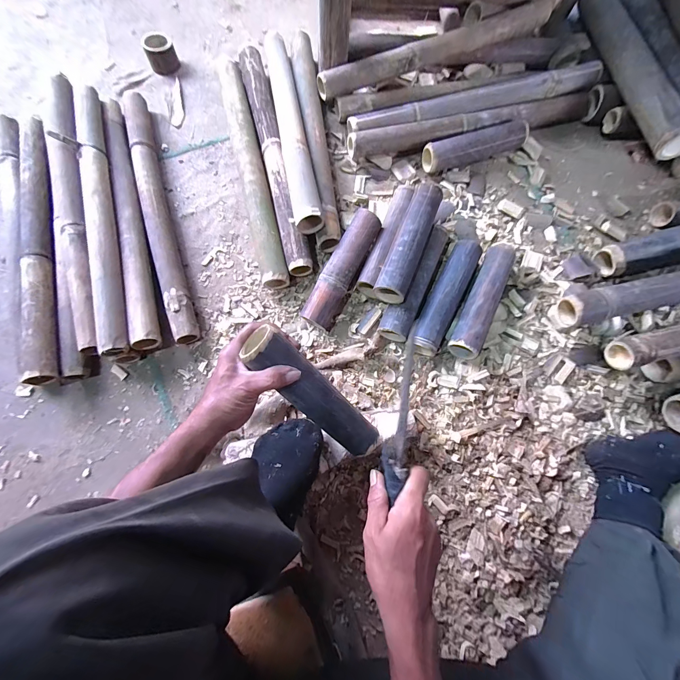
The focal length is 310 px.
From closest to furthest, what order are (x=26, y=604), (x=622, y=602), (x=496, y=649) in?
(x=26, y=604), (x=622, y=602), (x=496, y=649)

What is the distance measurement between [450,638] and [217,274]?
0.793 m

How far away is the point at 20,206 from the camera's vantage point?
0.638m

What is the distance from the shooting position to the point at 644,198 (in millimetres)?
773

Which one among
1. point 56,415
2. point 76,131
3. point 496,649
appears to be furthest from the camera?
point 76,131

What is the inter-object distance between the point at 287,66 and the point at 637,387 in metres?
1.092

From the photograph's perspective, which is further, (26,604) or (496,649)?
(496,649)

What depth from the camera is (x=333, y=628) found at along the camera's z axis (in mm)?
482

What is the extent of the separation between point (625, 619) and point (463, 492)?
234 mm

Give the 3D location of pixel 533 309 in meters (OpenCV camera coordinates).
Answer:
(0.414, -0.065, 0.658)

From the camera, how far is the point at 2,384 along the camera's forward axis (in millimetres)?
580

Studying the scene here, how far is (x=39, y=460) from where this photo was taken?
552 mm

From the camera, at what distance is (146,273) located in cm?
61.0

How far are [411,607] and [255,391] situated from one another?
0.881 ft

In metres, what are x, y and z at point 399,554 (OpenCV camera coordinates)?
(0.060, 0.219, 0.313)

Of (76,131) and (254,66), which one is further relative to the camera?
(254,66)

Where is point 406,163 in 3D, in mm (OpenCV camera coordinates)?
(167, -443, 769)

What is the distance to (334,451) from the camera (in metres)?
0.535

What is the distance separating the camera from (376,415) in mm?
546

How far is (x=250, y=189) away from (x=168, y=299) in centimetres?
29.4

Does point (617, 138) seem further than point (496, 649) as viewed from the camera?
Yes

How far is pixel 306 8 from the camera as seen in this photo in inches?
37.48

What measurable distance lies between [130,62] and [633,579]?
1.540 m
